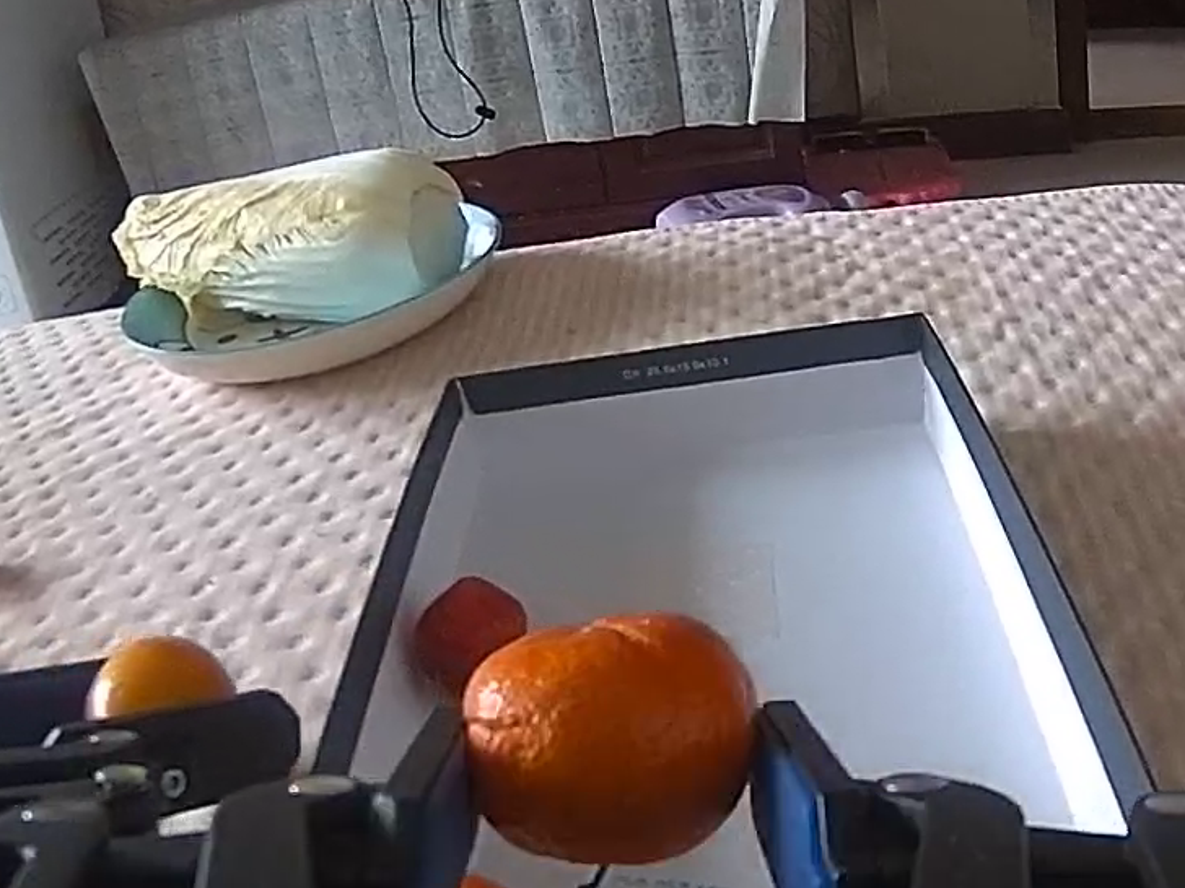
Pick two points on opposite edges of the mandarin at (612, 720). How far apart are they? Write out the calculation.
Physical size ≈ 2.8 cm
Edges: (597, 620), (634, 865)
Apparent size = √((634 - 597)² + (865 - 620)²) = 248 px
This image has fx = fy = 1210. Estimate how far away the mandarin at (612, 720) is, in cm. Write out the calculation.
Distance from the camera = focal length × physical size / apparent size = 1210 × 2.8 / 248 = 13.7 cm
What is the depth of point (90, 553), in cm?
44.6
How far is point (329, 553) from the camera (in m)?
0.422
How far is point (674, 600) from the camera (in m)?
0.359
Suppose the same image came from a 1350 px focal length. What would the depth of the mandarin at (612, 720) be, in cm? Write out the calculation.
Distance from the camera = focal length × physical size / apparent size = 1350 × 2.8 / 248 = 15.2 cm
